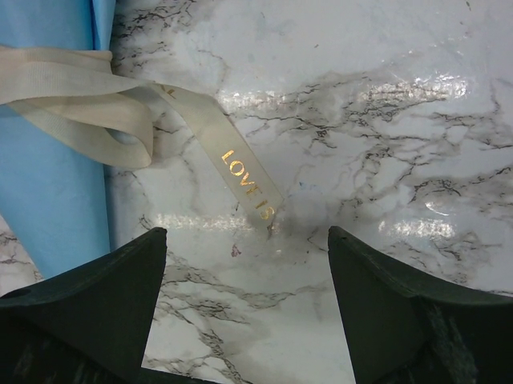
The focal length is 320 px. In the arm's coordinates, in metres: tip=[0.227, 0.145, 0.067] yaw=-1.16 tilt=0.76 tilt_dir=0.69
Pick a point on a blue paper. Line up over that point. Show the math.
Blue paper: at (52, 187)
Going straight down, the gripper lands at: (271, 211)
Offset right in the image ≈ -0.128 m
Offset up in the image ≈ 0.019 m
Image right, in the arm's axes = (cos(yaw), sin(yaw)) = (cos(-1.16), sin(-1.16)) = (0.399, -0.917)
Image up, in the arm's axes = (-sin(yaw), cos(yaw)) = (0.917, 0.399)
Move = offset right * image right + offset up * image up = -0.128 * (0.399, -0.917) + 0.019 * (0.917, 0.399) = (-0.034, 0.125) m
New position = tip + move = (0.227, 0.145) + (-0.034, 0.125) = (0.193, 0.270) m
Distance to move = sqrt((-0.034)^2 + 0.125^2) = 0.130 m
Lined up before the move (within 0.02 m)? 0.130 >= 0.02, so no
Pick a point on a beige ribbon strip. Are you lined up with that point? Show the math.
Beige ribbon strip: at (65, 91)
Going straight down, the gripper lands at: (271, 211)
Offset right in the image ≈ -0.096 m
Offset up in the image ≈ 0.071 m
Image right, in the arm's axes = (cos(yaw), sin(yaw)) = (cos(-1.16), sin(-1.16)) = (0.399, -0.917)
Image up, in the arm's axes = (-sin(yaw), cos(yaw)) = (0.917, 0.399)
Move = offset right * image right + offset up * image up = -0.096 * (0.399, -0.917) + 0.071 * (0.917, 0.399) = (0.027, 0.116) m
New position = tip + move = (0.227, 0.145) + (0.027, 0.116) = (0.254, 0.261) m
Distance to move = sqrt(0.027^2 + 0.116^2) = 0.119 m
Lined up (within 0.02 m)? 0.119 >= 0.02, so no
